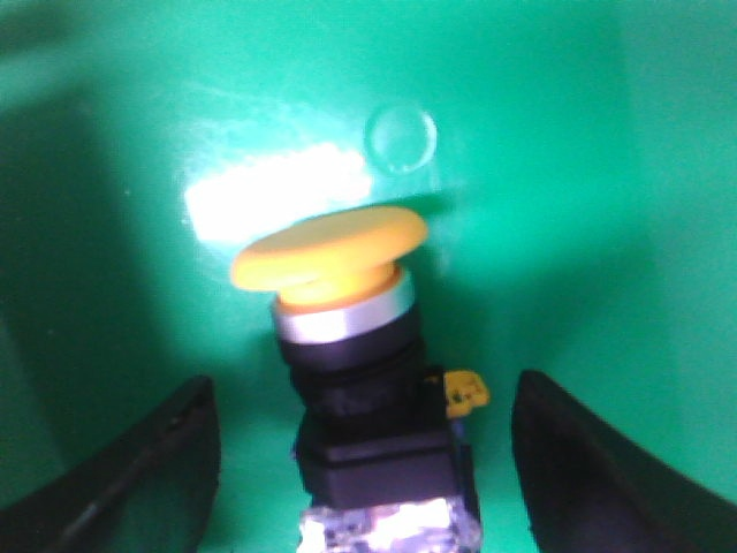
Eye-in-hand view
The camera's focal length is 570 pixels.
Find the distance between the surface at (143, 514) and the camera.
0.081 metres

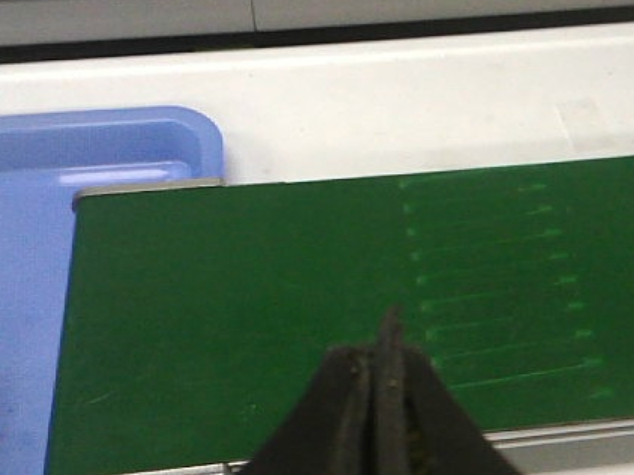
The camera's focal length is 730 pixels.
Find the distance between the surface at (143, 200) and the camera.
0.397 metres

